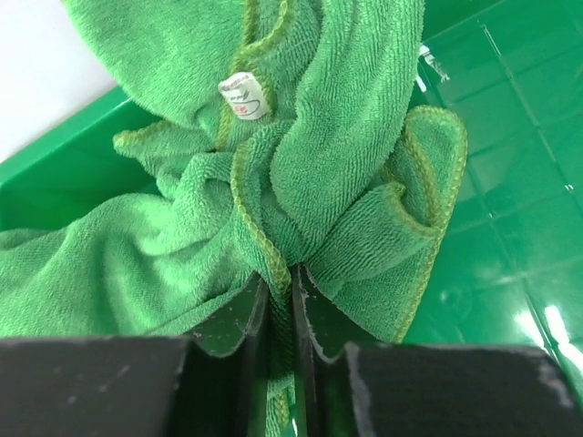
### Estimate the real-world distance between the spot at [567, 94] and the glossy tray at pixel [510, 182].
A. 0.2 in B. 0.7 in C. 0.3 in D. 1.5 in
D

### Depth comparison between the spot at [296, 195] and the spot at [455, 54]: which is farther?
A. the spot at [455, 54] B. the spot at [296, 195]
A

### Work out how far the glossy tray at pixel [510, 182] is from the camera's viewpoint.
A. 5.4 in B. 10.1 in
A

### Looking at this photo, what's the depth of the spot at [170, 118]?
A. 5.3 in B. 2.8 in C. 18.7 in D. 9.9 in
A

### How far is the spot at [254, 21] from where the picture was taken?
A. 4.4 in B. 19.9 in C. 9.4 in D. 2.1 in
A

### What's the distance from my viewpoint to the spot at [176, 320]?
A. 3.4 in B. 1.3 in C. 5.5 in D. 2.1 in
C

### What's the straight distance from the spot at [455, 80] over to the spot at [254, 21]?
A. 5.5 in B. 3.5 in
B

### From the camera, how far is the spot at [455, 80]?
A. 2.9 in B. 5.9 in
B

